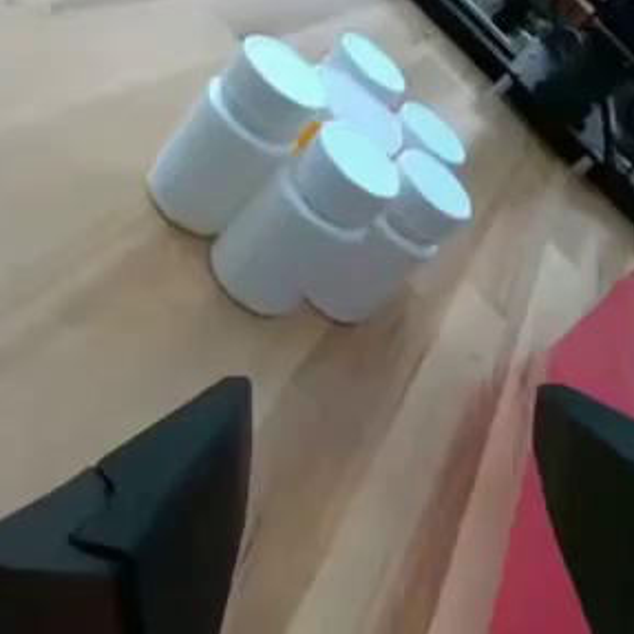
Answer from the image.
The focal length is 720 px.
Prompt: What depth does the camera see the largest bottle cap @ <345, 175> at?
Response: 23.4 cm

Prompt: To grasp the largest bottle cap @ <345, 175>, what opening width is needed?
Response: 3.2 cm

